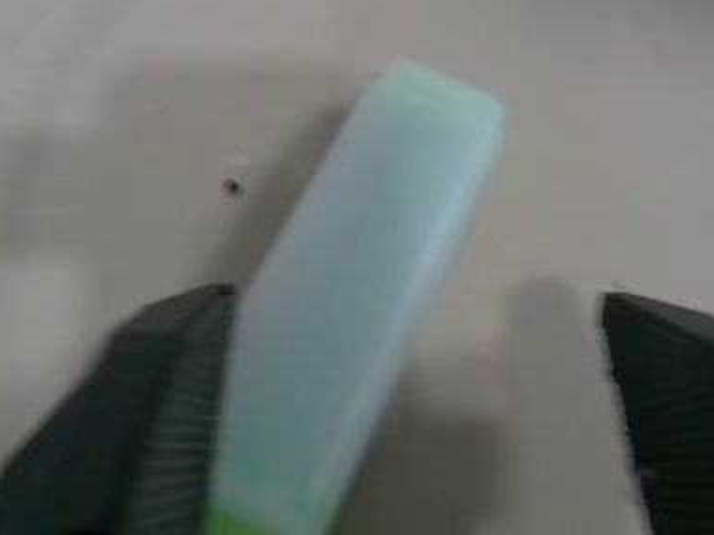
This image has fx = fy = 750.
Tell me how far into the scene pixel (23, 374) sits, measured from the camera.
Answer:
Depth: 4.7in.
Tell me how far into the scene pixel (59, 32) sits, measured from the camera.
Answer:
Depth: 5.9in.
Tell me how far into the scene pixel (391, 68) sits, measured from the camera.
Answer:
Depth: 4.8in.
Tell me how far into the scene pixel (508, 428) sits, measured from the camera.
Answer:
Depth: 4.4in.
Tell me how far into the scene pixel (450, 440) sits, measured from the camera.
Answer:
Depth: 4.4in.
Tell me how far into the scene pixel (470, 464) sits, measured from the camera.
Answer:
Depth: 4.3in.
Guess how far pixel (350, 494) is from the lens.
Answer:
The camera is 4.3in from pixel (350, 494).
